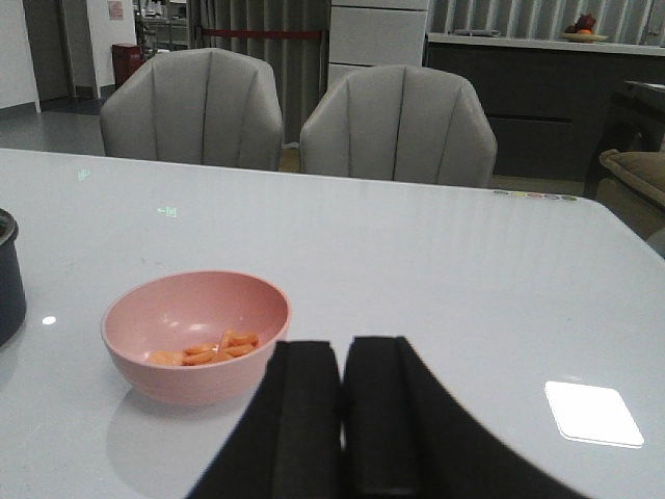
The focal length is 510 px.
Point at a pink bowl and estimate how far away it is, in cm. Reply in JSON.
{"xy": [181, 311], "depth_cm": 42.7}
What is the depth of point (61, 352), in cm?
42.4
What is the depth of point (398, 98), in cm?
132.0
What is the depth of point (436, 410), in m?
0.086
